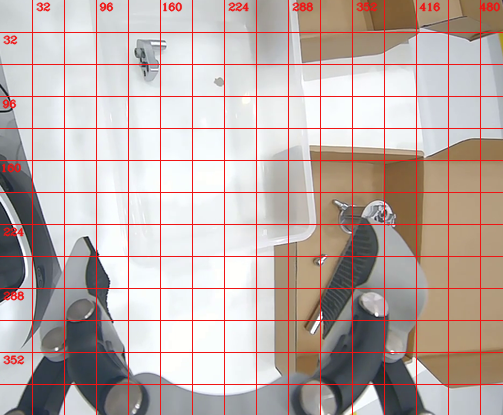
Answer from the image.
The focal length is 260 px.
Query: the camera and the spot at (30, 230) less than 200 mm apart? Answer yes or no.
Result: no
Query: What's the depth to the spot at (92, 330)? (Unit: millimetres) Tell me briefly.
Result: Estimated at 70 mm.
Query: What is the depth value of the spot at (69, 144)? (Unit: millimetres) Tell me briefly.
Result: Depth: 281 mm.
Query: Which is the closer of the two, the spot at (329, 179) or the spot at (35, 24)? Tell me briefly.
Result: The spot at (35, 24), I think.
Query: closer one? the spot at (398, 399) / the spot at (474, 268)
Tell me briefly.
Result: The spot at (398, 399), by the look of it.
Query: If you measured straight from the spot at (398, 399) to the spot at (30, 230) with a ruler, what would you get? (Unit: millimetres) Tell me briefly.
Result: Somewhere around 673 mm.
